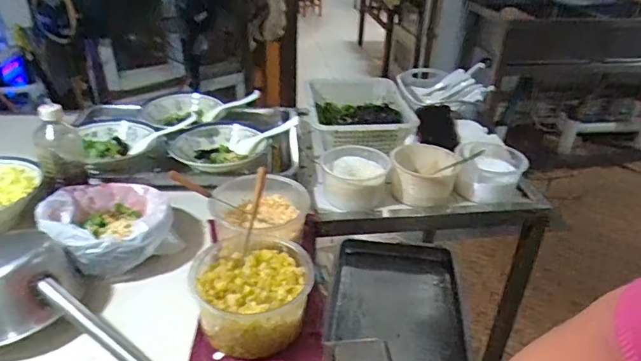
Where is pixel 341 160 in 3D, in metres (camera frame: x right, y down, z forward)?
(0.043, -0.040, 0.968)

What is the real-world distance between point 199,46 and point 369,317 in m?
1.881

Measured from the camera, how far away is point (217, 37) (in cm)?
256.0

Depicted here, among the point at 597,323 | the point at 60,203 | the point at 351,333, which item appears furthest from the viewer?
the point at 351,333

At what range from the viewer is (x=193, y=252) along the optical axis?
2.658 ft

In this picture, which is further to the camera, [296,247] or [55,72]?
[55,72]

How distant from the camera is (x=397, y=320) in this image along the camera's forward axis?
4.202 feet

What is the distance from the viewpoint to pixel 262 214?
84.5 cm

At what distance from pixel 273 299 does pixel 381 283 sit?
80.0 centimetres

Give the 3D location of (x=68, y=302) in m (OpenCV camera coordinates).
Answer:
(-0.311, 0.150, 0.596)

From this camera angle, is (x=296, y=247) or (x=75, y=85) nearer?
(x=296, y=247)

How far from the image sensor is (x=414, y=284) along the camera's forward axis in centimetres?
139.1

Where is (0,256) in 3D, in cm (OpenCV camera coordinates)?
(-40.7, 9.7, 61.6)

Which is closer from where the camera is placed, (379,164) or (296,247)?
(296,247)

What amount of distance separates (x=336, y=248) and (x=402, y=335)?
38.3 centimetres

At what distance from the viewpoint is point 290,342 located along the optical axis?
612mm

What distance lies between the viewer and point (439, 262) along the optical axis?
152.5 centimetres

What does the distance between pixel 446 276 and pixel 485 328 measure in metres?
0.660

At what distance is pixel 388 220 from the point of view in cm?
92.0

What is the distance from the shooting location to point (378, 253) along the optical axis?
154.3cm

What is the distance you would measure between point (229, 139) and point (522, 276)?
70.7 cm

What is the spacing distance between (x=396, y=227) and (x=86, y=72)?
6.181 feet

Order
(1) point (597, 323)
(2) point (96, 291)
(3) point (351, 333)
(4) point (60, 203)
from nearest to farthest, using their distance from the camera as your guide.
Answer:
1. (1) point (597, 323)
2. (2) point (96, 291)
3. (4) point (60, 203)
4. (3) point (351, 333)
